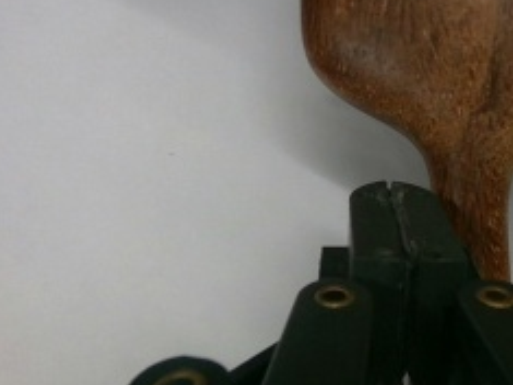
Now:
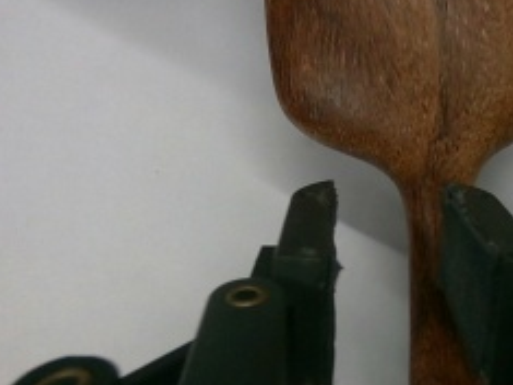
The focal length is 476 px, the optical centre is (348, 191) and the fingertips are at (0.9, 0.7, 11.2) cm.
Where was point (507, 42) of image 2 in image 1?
out of view
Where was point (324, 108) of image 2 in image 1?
[354, 59]
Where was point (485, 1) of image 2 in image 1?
out of view
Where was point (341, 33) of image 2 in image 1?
out of view
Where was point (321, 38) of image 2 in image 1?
out of view
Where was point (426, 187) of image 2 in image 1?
[460, 164]
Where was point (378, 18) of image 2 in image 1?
out of view
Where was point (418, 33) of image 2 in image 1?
out of view
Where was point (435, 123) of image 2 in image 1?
[481, 93]
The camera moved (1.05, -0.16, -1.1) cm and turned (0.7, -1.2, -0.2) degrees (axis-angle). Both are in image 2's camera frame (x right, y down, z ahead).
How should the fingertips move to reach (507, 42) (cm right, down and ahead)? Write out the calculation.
Same point in image 1: out of view, so can't triangulate
Depth: about 9.9 cm
Right of the camera = (x - centre x) * depth / focal length = (507 - 348) * 9.9 / 476 = 3.3 cm
Down from the camera = (y - centre y) * depth / focal length = (42 - 191) * 9.9 / 476 = -3.1 cm
From the fingertips = (right, down, depth) - fingertips = (3.3, -3.1, 9.9) - (0.9, 0.7, 11.2) = (2.4, -3.8, -1.3) cm
Between the fingers? no
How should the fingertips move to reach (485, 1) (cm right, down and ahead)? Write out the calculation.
Same point in image 1: out of view, so can't triangulate
Depth: about 9.9 cm
Right of the camera = (x - centre x) * depth / focal length = (485 - 348) * 9.9 / 476 = 2.8 cm
Down from the camera = (y - centre y) * depth / focal length = (1 - 191) * 9.9 / 476 = -4.0 cm
From the fingertips = (right, down, depth) - fingertips = (2.8, -4.0, 9.9) - (0.9, 0.7, 11.2) = (1.9, -4.7, -1.3) cm
Between the fingers? no
